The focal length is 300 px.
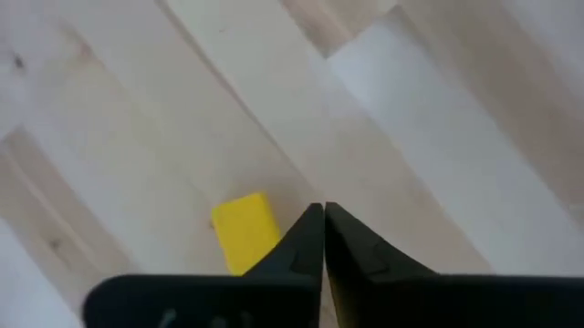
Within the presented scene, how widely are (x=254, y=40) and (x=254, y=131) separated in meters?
0.04

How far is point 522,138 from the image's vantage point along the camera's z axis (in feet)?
0.45

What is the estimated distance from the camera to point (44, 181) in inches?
5.94

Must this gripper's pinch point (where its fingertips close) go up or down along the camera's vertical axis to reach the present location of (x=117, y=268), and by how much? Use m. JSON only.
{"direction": "down", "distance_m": 0.034}

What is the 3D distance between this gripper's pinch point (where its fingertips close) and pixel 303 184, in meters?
0.04

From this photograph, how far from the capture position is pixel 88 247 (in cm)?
15.1

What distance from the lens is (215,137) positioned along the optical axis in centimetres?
14.5

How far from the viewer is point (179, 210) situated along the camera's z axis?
147mm

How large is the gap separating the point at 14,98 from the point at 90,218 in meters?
0.07

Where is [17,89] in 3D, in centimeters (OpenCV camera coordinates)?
(-14.2, -3.9, 15.0)

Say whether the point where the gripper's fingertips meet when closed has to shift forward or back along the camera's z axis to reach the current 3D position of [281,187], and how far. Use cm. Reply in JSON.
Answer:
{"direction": "forward", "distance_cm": 3.5}

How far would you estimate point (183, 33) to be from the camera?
0.14m

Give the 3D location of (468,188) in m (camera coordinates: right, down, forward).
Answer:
(0.081, 0.011, 0.139)

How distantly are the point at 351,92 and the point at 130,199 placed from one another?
4.77 inches

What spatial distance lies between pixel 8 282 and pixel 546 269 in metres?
0.27

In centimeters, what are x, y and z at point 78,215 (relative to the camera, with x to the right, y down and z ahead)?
(-11.1, 2.6, 15.1)

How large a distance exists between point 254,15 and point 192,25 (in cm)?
3.1

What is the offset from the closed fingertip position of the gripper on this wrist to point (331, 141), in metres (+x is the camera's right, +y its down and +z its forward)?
(0.006, -0.030, 0.033)

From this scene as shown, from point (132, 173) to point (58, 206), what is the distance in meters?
0.04

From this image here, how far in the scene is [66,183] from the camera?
0.15 m

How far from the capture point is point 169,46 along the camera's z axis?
0.476 ft

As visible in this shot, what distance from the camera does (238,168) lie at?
14.5cm
